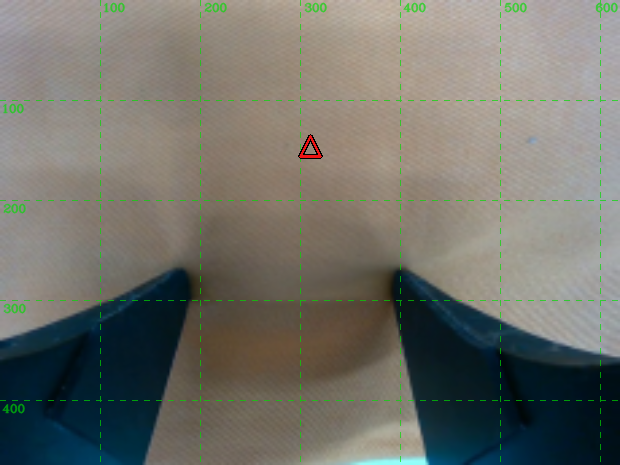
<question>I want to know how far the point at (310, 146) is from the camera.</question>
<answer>5.5 inches.</answer>
